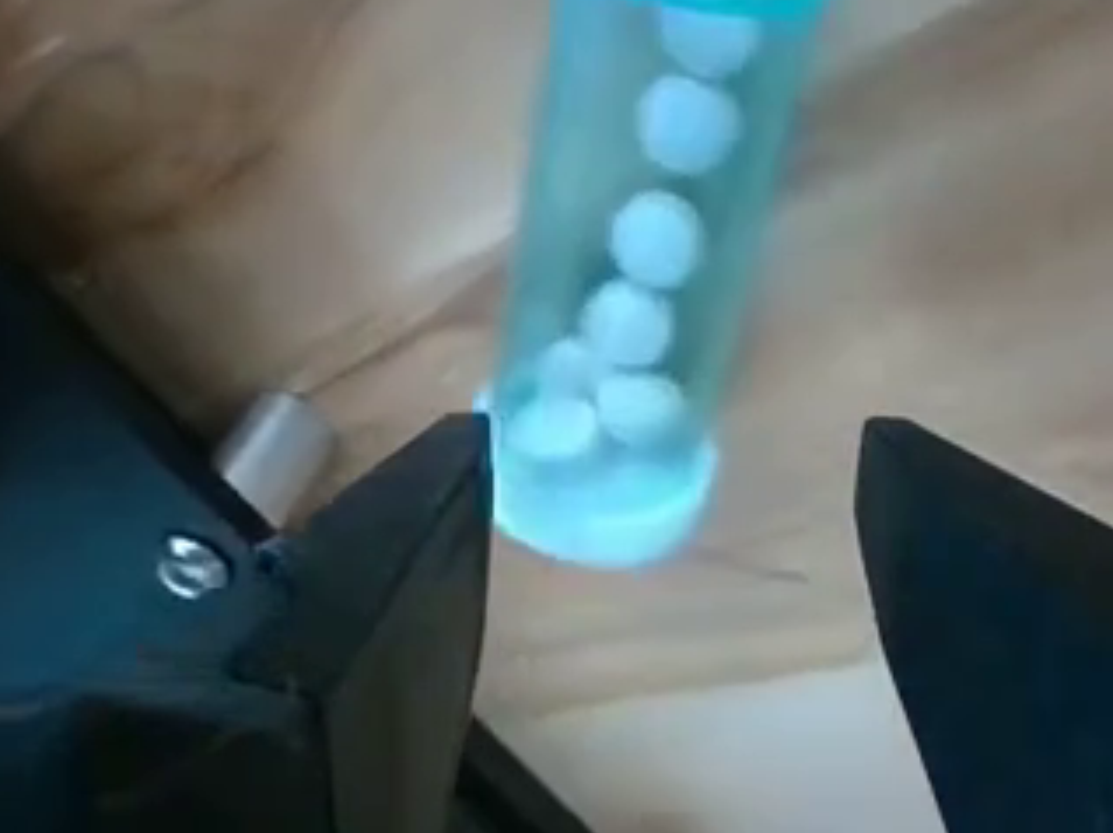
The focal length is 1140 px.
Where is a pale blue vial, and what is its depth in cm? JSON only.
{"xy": [645, 229], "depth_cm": 11.7}
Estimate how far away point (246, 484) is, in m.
0.150
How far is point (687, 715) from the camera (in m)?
0.177
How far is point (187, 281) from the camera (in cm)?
15.1
